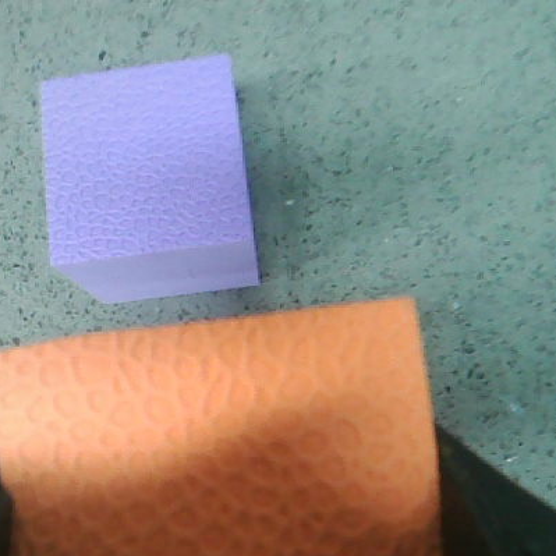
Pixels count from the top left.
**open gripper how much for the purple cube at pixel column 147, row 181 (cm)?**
That'd be about 6 centimeters.

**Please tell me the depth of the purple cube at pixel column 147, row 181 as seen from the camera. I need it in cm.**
Approximately 20 centimeters.

